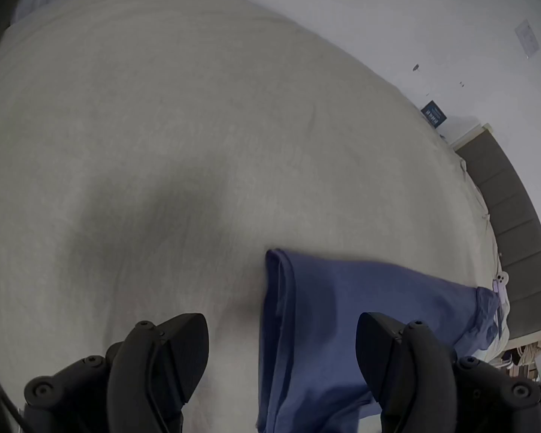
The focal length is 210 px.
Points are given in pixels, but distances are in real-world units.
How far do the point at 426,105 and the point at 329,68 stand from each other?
91.9 centimetres

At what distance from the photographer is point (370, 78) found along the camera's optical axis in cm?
60.4

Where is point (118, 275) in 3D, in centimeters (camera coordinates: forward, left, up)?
(10.3, 9.2, -3.5)

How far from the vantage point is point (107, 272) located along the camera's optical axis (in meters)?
0.10

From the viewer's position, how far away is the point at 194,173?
0.15 metres

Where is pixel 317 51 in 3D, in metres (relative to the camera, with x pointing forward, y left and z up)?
(0.450, -0.119, 0.446)

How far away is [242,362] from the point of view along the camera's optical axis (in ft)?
0.37

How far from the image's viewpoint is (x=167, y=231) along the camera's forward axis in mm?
129

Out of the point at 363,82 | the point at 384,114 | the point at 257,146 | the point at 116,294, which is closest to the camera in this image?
the point at 116,294

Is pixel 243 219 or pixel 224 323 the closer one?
pixel 224 323

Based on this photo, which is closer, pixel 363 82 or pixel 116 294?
pixel 116 294

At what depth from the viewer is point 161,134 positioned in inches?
6.08

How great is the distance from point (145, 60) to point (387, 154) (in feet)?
1.30

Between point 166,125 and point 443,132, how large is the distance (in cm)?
149.9

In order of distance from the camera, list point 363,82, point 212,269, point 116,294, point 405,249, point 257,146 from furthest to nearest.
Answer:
1. point 363,82
2. point 405,249
3. point 257,146
4. point 212,269
5. point 116,294

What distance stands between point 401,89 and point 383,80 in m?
0.18

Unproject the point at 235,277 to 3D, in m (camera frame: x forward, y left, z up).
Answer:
(0.136, 0.023, -0.041)

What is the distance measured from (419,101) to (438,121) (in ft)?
0.67

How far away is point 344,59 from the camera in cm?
56.7

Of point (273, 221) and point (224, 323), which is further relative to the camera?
point (273, 221)

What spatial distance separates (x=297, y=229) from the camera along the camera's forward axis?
0.17m

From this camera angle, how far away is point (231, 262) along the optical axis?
139 millimetres

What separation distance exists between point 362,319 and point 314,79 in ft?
1.25
